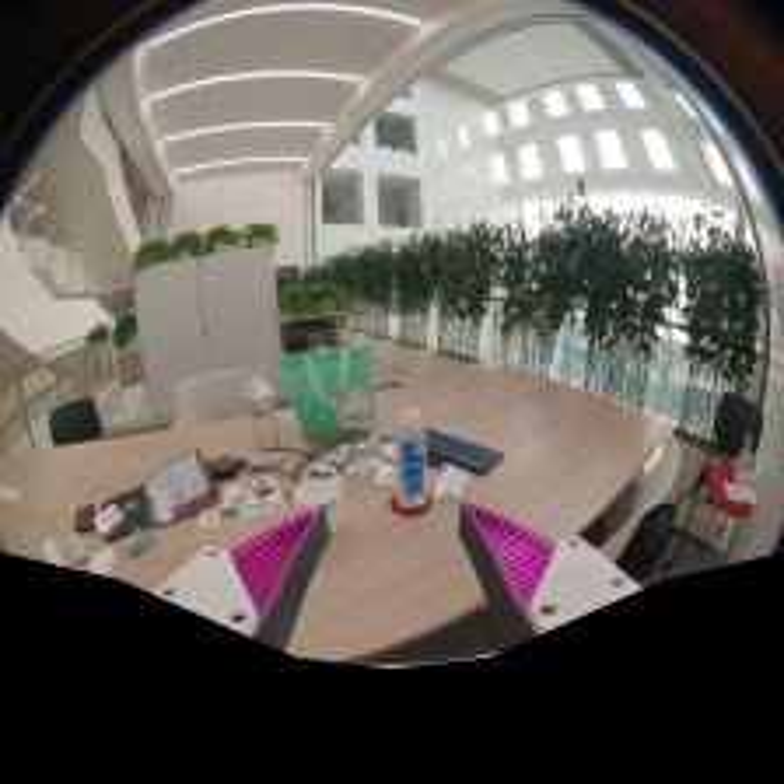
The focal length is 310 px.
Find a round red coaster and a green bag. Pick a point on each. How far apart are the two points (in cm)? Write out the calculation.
Round red coaster: pixel (397, 509), depth ≈ 58.8 cm
Green bag: pixel (330, 393), depth ≈ 87.3 cm
Difference across the image ≈ 29.9 cm
Depth difference = 87.3 - 58.8 = 28.5 cm
Distance = √(difference across the image² + depth difference²) = √(29.9² + 28.5²) = 41.3 cm
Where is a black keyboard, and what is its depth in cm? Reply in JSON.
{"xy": [474, 460], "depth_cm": 75.0}
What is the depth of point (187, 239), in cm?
222.9
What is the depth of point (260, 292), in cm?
264.7
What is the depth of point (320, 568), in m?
0.441
